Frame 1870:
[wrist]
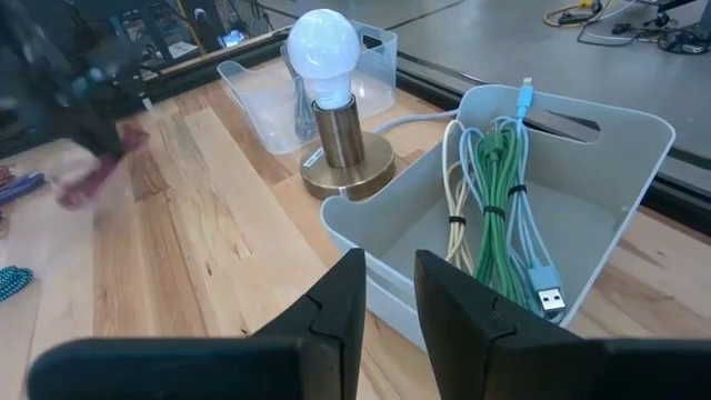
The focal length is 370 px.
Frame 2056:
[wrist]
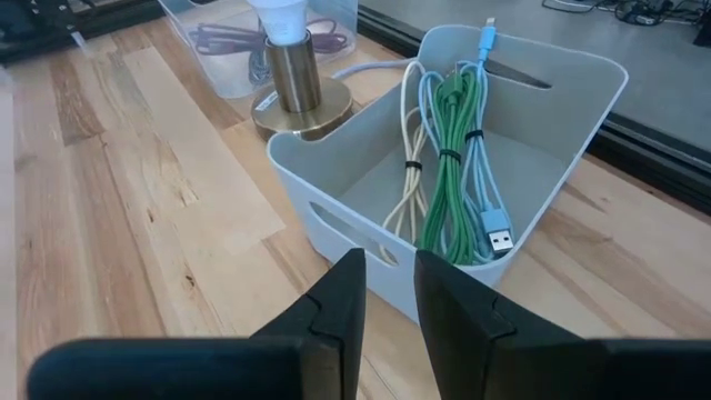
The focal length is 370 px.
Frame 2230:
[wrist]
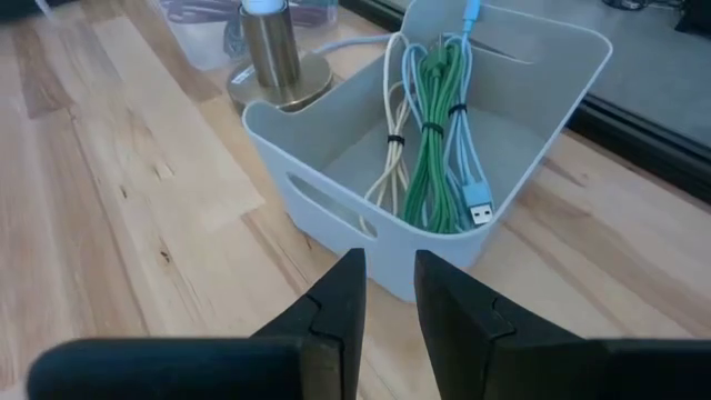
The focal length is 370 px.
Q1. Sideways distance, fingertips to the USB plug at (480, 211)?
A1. 6.2 centimetres to the right

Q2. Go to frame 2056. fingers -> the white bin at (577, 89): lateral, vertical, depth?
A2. 13.9 centimetres to the right, 4.1 centimetres up and 16.0 centimetres forward

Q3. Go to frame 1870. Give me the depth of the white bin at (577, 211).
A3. approx. 28.2 centimetres

